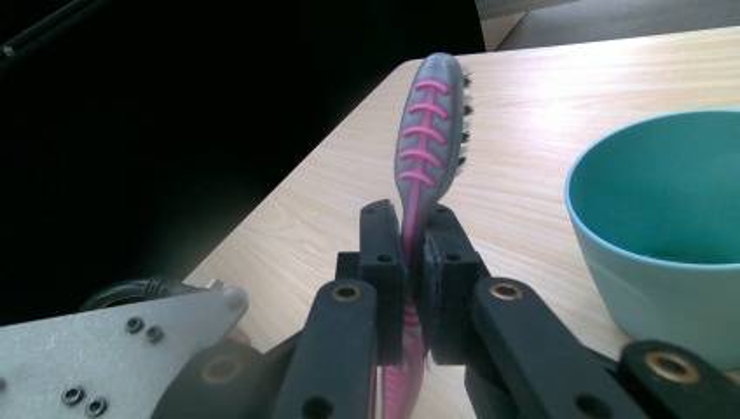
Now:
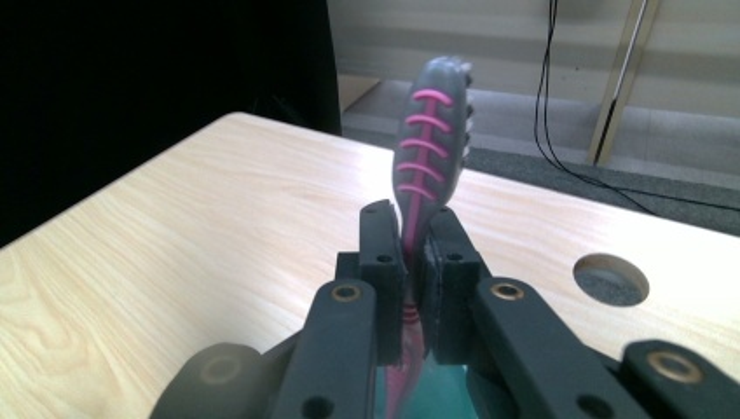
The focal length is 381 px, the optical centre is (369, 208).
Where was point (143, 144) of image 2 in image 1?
[319, 125]
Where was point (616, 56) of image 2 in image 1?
out of view
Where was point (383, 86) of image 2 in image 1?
[527, 17]
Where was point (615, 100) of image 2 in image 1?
out of view
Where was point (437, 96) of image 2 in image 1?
moved
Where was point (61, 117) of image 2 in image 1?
[261, 114]
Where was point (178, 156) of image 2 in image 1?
[369, 107]
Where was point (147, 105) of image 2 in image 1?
[317, 90]
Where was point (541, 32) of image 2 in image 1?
out of view
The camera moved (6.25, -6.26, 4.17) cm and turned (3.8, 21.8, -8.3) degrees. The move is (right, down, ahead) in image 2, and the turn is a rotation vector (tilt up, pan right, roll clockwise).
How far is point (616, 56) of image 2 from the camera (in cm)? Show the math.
Same point in image 1: out of view, so can't triangulate
Estimated depth: about 112.9 cm
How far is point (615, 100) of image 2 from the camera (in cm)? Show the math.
Same point in image 1: out of view, so can't triangulate
Estimated depth: about 121.0 cm
